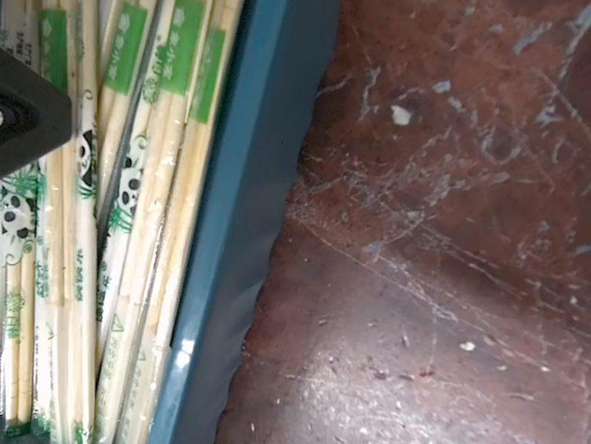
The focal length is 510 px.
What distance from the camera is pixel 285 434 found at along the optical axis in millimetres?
176

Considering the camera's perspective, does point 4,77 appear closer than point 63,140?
Yes

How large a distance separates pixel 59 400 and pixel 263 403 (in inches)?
3.38

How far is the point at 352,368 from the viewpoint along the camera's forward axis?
164mm

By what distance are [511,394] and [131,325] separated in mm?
127

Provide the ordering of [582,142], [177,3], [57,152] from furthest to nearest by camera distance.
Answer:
[57,152], [177,3], [582,142]

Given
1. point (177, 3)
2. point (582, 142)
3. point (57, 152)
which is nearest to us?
point (582, 142)

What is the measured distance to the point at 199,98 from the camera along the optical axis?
0.164 m

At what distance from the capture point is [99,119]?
181 millimetres

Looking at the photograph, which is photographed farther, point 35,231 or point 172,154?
point 35,231

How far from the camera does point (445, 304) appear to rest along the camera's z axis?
151 millimetres

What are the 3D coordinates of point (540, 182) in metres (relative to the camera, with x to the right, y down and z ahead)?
(0.063, -0.009, 0.139)

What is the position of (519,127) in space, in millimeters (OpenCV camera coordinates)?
(58, -22, 140)

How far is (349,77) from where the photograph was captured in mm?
156

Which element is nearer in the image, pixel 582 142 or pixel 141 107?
pixel 582 142

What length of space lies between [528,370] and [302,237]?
0.242 feet

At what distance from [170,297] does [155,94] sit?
0.213 ft

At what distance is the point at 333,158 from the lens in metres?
0.160

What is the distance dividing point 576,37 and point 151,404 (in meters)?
0.171

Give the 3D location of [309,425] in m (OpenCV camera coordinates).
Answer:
(0.004, 0.065, 0.172)

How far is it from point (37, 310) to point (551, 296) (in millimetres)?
178

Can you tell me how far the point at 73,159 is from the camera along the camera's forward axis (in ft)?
0.594

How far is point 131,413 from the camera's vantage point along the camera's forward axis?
7.43 inches
